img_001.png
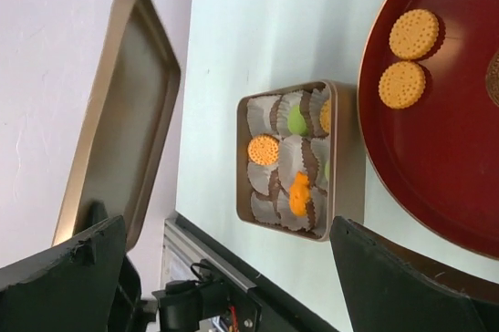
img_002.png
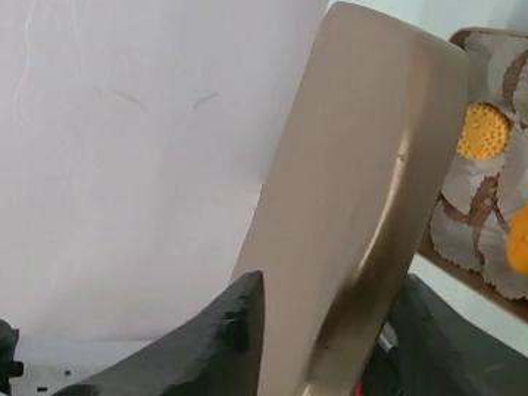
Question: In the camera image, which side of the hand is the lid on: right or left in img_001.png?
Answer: Left

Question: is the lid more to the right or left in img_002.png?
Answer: Right

